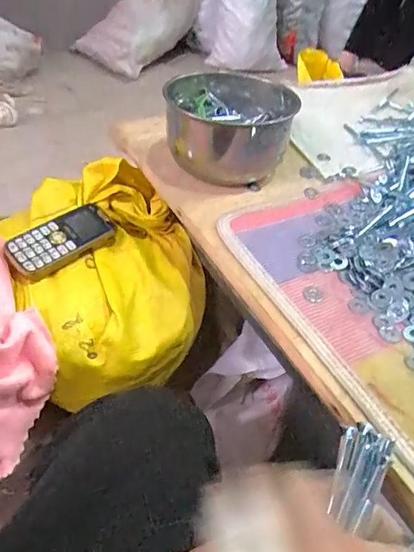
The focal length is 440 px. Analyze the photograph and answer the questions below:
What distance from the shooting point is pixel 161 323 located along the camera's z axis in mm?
503

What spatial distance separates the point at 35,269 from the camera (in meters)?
0.486

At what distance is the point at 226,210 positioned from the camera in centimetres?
50.8

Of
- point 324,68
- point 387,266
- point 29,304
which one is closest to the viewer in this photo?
point 387,266

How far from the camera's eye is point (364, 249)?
45.4 centimetres

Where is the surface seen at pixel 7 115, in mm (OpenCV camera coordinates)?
(-713, -575, 1560)

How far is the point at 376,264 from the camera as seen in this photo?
0.441 m

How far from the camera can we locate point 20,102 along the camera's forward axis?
70.47 inches

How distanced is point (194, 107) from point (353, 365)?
1.397ft

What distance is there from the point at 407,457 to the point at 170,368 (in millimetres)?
287

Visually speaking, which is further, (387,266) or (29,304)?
(29,304)

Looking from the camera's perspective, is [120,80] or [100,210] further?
[120,80]

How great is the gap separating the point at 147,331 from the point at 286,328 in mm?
170

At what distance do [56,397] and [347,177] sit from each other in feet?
1.488

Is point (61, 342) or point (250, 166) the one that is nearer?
point (61, 342)

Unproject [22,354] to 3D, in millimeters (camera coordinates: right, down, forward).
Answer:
(-187, 79, 442)

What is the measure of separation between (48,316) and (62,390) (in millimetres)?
82

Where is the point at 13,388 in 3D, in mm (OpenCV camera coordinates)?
(-197, 115, 446)

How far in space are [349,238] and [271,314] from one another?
136 millimetres

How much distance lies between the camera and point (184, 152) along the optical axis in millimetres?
603

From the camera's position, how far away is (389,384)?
1.155ft

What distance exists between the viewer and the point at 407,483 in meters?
0.295

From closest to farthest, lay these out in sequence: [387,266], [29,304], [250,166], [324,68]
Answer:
[387,266], [29,304], [250,166], [324,68]
